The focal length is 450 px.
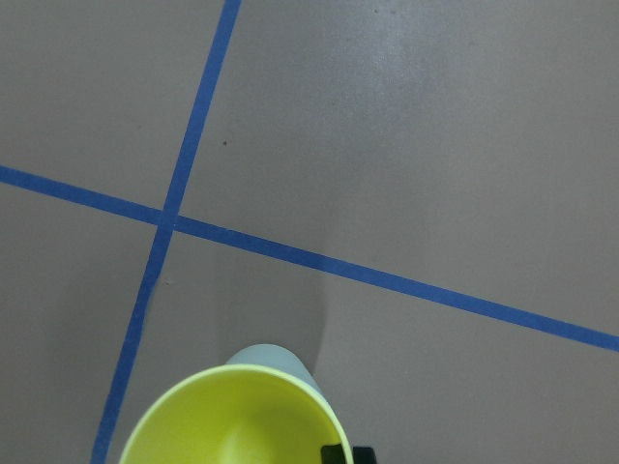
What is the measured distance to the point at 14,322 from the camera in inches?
10.95

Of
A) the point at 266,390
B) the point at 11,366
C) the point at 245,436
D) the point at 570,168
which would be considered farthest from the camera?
the point at 570,168

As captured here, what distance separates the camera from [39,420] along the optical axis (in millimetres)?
279

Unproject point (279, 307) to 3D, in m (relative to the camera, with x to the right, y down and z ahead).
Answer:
(-0.020, 0.050, 0.288)

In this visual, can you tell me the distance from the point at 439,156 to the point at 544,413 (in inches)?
7.33

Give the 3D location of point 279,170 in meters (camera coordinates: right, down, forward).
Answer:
(-0.020, -0.039, 0.288)

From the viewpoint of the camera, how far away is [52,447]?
0.279m

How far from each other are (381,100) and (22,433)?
1.022 ft

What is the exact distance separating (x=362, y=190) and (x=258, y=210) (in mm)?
68

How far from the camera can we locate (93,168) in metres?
0.281

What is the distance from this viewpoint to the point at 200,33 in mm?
285

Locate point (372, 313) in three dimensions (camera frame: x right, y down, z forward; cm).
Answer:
(4.1, 5.4, 29.1)

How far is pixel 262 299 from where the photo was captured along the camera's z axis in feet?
0.941

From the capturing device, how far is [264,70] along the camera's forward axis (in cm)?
28.7

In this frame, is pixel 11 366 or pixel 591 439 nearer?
pixel 11 366

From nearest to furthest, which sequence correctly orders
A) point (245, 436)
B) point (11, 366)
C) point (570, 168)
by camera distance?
point (245, 436) < point (11, 366) < point (570, 168)

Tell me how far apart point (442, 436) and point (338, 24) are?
0.914 ft

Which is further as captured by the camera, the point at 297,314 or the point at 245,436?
the point at 297,314

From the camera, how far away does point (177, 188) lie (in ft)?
0.932

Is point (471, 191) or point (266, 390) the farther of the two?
point (471, 191)

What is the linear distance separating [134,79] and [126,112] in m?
0.022

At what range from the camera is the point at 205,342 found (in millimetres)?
285

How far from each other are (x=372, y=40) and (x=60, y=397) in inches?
11.95
